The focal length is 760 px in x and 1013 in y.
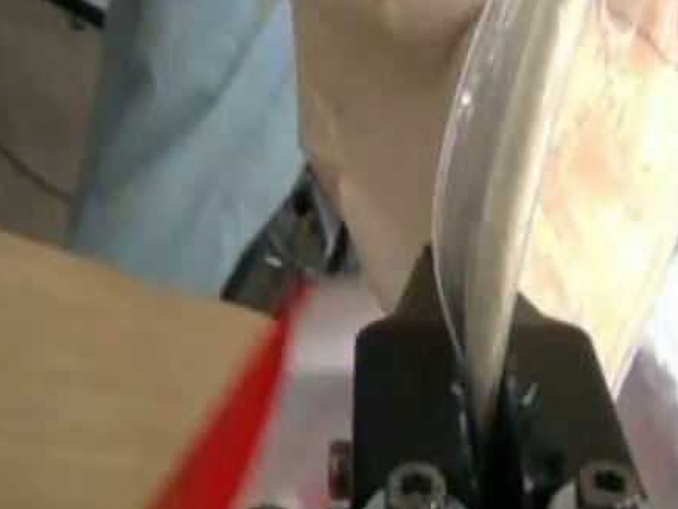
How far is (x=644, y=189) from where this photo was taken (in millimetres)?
167

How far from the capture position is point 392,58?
156mm

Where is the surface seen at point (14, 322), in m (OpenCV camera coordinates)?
(-0.225, 0.037, 0.540)

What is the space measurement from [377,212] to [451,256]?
47 mm

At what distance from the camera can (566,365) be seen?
119 mm

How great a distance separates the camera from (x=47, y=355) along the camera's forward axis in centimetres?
53.9

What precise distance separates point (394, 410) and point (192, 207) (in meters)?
0.955

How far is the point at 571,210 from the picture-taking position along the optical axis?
16.4cm

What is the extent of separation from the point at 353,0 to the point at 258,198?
915mm

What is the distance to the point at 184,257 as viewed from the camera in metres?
1.071

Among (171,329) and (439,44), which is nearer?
(439,44)

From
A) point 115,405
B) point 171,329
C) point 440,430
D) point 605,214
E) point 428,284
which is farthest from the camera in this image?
point 171,329

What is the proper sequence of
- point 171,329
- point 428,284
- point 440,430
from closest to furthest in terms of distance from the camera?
point 440,430 → point 428,284 → point 171,329

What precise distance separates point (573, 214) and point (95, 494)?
40.6 cm

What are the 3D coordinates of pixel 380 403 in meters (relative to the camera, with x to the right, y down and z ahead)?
(0.006, 0.017, 0.113)

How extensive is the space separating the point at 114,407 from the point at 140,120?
0.524m

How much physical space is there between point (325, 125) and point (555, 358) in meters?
0.077

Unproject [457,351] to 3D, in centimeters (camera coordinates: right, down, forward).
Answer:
(1.9, 1.2, 12.2)

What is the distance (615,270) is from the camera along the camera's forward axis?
16.4 cm

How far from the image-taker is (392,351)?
122mm

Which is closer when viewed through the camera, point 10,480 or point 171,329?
point 10,480

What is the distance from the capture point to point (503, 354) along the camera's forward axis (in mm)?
121

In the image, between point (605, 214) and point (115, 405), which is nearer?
point (605, 214)
